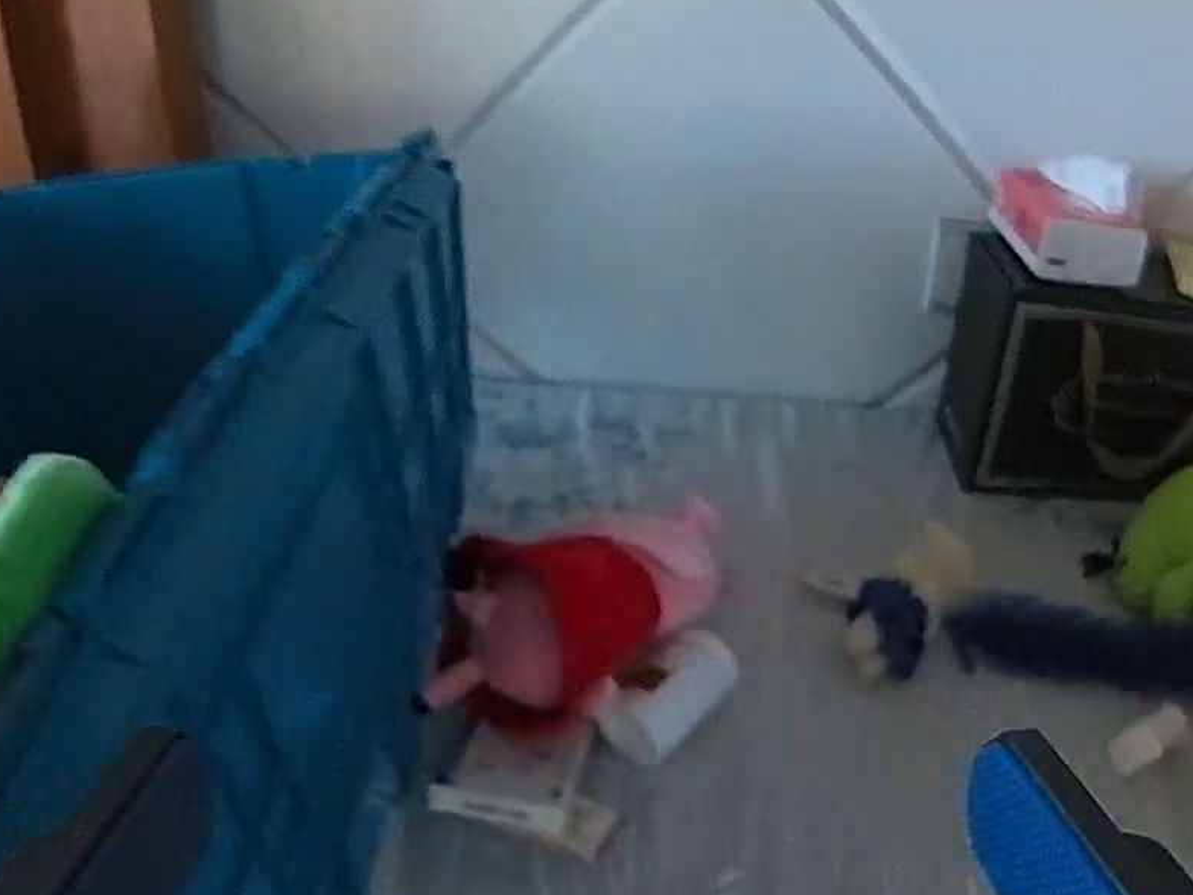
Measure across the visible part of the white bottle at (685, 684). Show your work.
Physical span ≈ 9.4 cm
Opposite edges: (615, 751), (727, 645)
Apparent span = √((727 - 615)² + (751 - 645)²) = 154 px
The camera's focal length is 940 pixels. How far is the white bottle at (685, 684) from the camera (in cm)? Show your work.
Distance from the camera = focal length · physical span / apparent span = 940 · 9.4 / 154 = 57.4 cm
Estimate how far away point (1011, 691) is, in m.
0.569
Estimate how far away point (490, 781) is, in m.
0.482
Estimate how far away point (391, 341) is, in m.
0.398
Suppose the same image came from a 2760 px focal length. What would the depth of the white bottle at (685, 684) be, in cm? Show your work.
Distance from the camera = focal length · physical span / apparent span = 2760 · 9.4 / 154 = 168.5 cm
